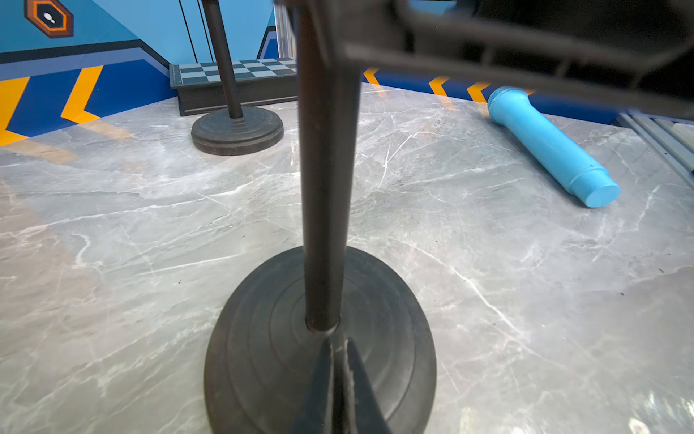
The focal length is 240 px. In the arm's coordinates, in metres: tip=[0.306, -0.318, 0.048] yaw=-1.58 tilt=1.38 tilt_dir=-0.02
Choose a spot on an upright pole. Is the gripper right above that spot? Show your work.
Upright pole: at (327, 180)
Going straight down, the gripper lands at: (337, 388)
Offset right in the image ≈ -0.006 m
Offset up in the image ≈ 0.014 m
Image right, in the arm's axes = (cos(yaw), sin(yaw)) = (cos(-1.58), sin(-1.58)) = (-0.009, -1.000)
Image up, in the arm's axes = (-sin(yaw), cos(yaw)) = (1.000, -0.009)
Move = offset right × image right + offset up × image up = -0.006 × (-0.009, -1.000) + 0.014 × (1.000, -0.009) = (0.014, 0.006) m
Target = tip + move = (0.306, -0.318) + (0.014, 0.006) = (0.320, -0.312) m
Distance to move = √(0.014² + 0.006²) = 0.015 m
Lined up (within 0.02 m)? 0.015 < 0.02, so yes
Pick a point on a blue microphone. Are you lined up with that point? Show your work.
Blue microphone: at (552, 146)
Going straight down, the gripper lands at: (337, 388)
Offset right in the image ≈ 0.232 m
Offset up in the image ≈ 0.207 m
Image right, in the arm's axes = (cos(yaw), sin(yaw)) = (cos(-1.58), sin(-1.58)) = (-0.009, -1.000)
Image up, in the arm's axes = (-sin(yaw), cos(yaw)) = (1.000, -0.009)
Move = offset right × image right + offset up × image up = 0.232 × (-0.009, -1.000) + 0.207 × (1.000, -0.009) = (0.205, -0.234) m
Target = tip + move = (0.306, -0.318) + (0.205, -0.234) = (0.511, -0.552) m
Distance to move = √(0.205² + (-0.234)²) = 0.311 m
Lined up (within 0.02 m)? 0.311 ≥ 0.02, so no
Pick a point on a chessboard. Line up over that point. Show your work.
Chessboard: at (260, 73)
Going straight down, the gripper lands at: (337, 388)
Offset right in the image ≈ -0.136 m
Offset up in the image ≈ 0.418 m
Image right, in the arm's axes = (cos(yaw), sin(yaw)) = (cos(-1.58), sin(-1.58)) = (-0.009, -1.000)
Image up, in the arm's axes = (-sin(yaw), cos(yaw)) = (1.000, -0.009)
Move = offset right × image right + offset up × image up = -0.136 × (-0.009, -1.000) + 0.418 × (1.000, -0.009) = (0.419, 0.132) m
Target = tip + move = (0.306, -0.318) + (0.419, 0.132) = (0.725, -0.186) m
Distance to move = √(0.419² + 0.132²) = 0.439 m
Lined up before the move (within 0.02 m)? 0.439 ≥ 0.02, so no
